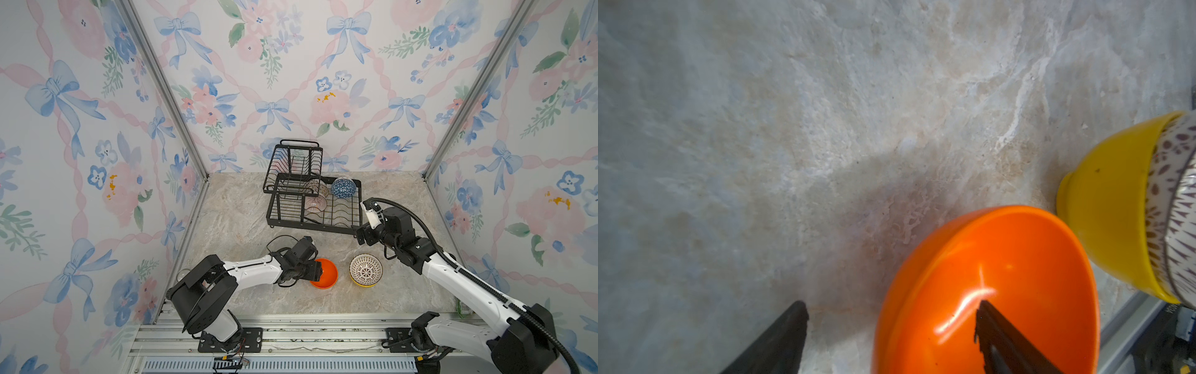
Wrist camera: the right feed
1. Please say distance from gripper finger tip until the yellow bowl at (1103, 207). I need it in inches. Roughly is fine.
Estimated at 6 in.
